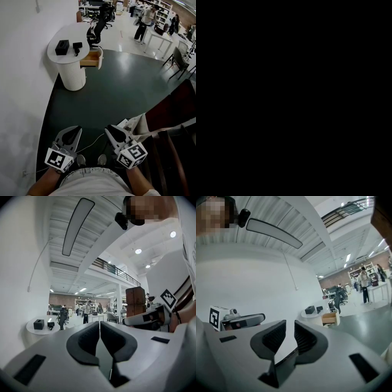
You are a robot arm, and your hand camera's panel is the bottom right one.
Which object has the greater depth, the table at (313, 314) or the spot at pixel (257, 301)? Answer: The farther one is the table at (313, 314).
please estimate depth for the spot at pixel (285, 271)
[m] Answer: Approximately 1.348 m.
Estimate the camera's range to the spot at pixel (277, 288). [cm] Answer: 106.9 cm.
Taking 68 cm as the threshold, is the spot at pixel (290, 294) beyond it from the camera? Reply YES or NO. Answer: YES
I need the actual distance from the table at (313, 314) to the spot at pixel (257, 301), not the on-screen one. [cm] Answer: roughly 94.3 cm
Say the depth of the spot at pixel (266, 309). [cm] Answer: That's 81.6 cm.
